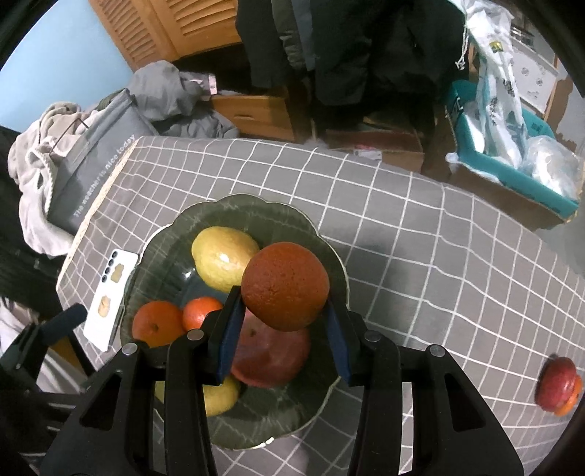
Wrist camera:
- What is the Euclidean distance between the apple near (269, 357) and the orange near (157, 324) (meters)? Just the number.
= 0.123
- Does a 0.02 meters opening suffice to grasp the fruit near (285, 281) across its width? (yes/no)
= no
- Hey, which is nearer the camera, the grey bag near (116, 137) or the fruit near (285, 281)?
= fruit
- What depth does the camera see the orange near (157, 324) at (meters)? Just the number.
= 0.184
